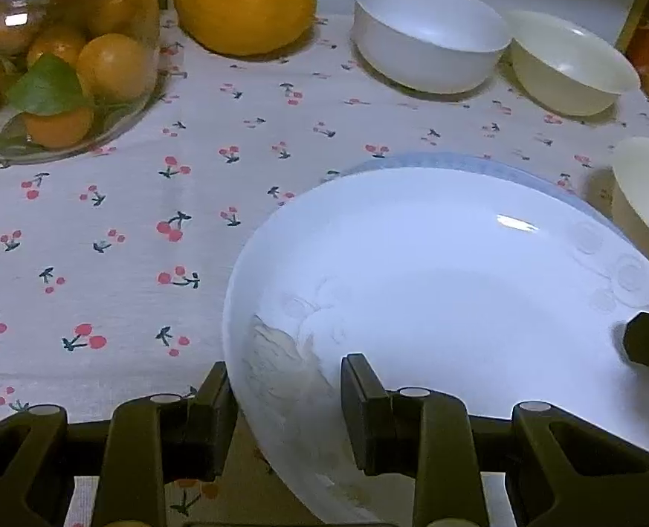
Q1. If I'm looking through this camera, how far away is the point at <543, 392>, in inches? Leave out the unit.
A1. 7.4

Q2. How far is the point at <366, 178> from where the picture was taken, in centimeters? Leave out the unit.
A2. 21.3

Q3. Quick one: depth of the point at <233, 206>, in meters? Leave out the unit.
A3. 0.258

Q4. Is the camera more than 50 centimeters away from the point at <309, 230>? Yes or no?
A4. no

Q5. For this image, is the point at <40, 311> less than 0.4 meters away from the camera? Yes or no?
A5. yes

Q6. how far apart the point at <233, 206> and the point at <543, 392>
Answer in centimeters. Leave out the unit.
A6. 16.0

